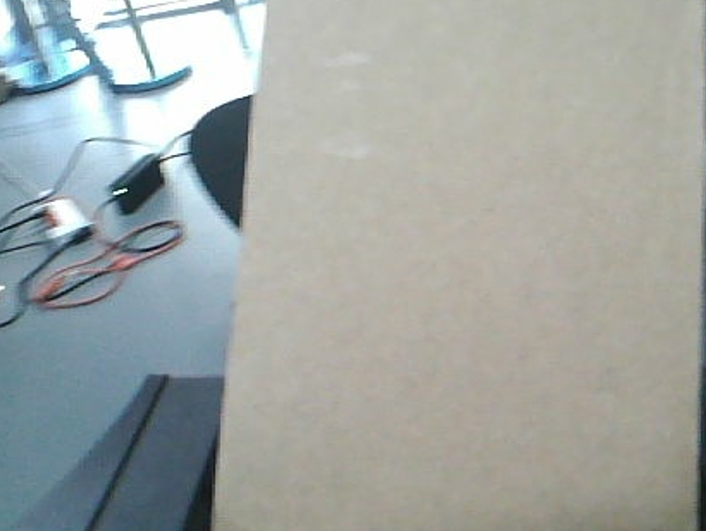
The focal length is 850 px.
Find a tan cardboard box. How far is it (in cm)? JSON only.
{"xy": [472, 240], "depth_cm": 8.2}
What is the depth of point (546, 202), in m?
0.082
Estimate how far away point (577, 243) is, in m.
0.082
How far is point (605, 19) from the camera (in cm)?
8.5
